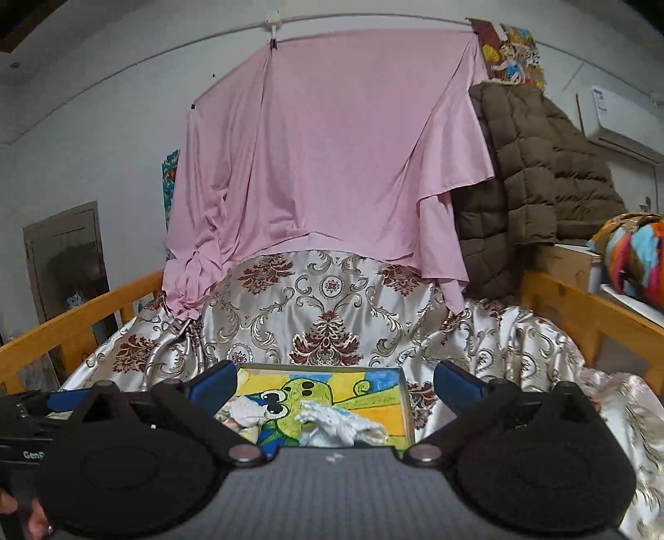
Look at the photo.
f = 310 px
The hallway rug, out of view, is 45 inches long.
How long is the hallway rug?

The hallway rug is 45 inches long.

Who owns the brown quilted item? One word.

Unknown

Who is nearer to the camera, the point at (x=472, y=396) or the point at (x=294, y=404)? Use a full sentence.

Between the point at (x=294, y=404) and the point at (x=472, y=396), the nearer to the camera turns out to be the point at (x=472, y=396).

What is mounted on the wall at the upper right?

It is a white air conditioner.

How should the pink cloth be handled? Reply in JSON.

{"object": "pink cloth", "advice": "Grip a loose edge gently and lift slowly so it does not snag or tear."}

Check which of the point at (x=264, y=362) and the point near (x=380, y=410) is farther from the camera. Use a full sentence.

Ranking the point at (x=264, y=362) and the point near (x=380, y=410) by depth, the farther comes out as the point at (x=264, y=362).

